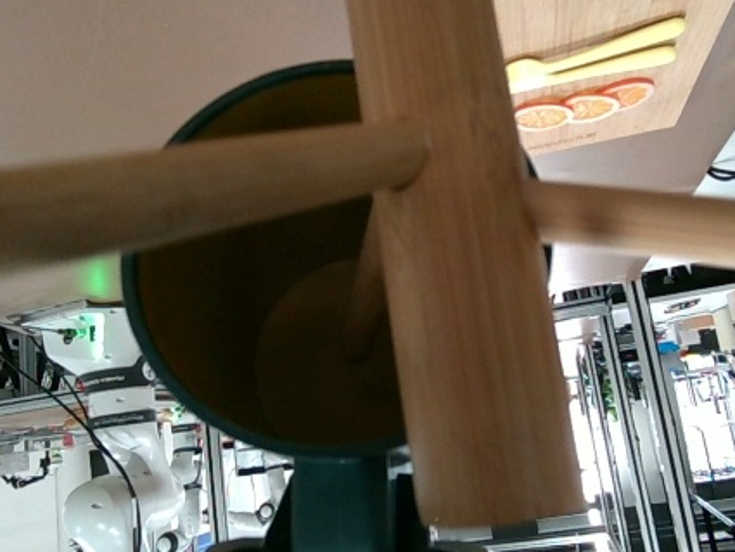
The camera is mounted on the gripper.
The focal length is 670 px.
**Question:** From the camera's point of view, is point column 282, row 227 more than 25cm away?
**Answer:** nope

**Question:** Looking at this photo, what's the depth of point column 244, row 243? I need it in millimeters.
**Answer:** 170mm

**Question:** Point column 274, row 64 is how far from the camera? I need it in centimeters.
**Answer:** 50.9cm

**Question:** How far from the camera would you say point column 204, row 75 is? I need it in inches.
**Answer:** 20.1in

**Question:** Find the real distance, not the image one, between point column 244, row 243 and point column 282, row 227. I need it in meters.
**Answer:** 0.012m

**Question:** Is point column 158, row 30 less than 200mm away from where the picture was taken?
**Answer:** nope

